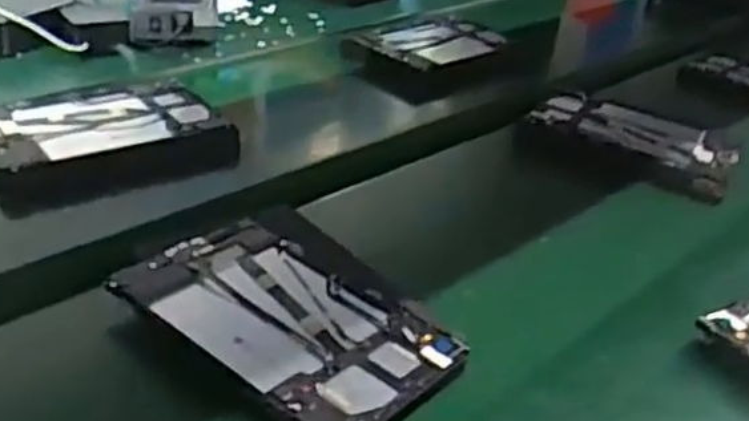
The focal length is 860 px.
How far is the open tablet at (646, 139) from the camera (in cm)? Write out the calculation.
Opposite edges: (527, 113), (727, 184)
Actual span ≈ 26.2 cm
Span in the image = √((727 - 527)² + (184 - 113)²) = 212 px
Distance = focal length × actual span / span in the image = 860 × 26.2 / 212 = 106.3 cm
